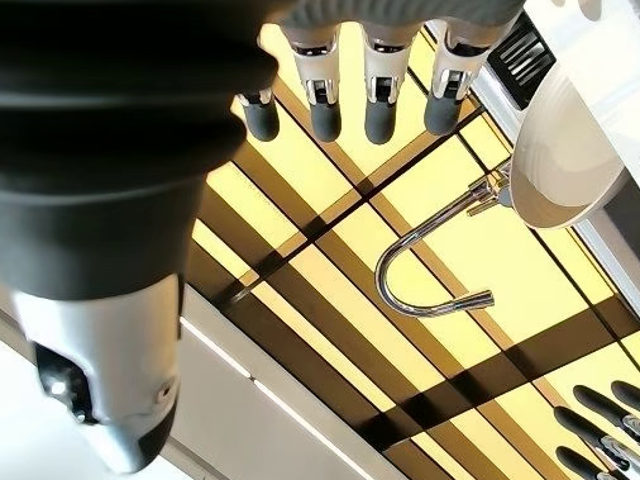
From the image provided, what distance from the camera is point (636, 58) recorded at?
0.14m

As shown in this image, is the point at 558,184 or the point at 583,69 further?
the point at 558,184

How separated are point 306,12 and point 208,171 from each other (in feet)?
0.14

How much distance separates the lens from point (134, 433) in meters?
0.08

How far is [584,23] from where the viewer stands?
0.16 m

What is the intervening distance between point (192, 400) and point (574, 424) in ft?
2.20

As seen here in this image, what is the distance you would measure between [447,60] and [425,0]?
0.05 metres

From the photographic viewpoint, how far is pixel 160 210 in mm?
59

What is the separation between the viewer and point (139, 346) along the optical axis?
2.72 inches

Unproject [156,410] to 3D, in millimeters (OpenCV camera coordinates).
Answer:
(-32, 33, 78)

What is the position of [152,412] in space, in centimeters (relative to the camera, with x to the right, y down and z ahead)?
(-3.2, 3.3, 7.8)

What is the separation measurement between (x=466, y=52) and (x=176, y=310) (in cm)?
10.5

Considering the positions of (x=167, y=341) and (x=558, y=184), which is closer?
(x=167, y=341)

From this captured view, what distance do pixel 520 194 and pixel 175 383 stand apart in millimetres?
467

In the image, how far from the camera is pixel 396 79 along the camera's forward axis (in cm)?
15.1

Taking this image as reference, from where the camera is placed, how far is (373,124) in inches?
6.95

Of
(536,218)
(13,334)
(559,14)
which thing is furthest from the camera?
(13,334)

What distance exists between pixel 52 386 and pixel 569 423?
350 millimetres

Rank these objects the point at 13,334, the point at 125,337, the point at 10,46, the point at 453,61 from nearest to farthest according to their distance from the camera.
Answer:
the point at 10,46 < the point at 125,337 < the point at 453,61 < the point at 13,334

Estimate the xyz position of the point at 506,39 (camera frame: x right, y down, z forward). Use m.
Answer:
(0.270, -0.290, 0.576)

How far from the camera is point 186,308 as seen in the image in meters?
0.91

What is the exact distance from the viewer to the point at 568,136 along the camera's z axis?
0.45 metres

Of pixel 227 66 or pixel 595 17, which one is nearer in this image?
pixel 227 66
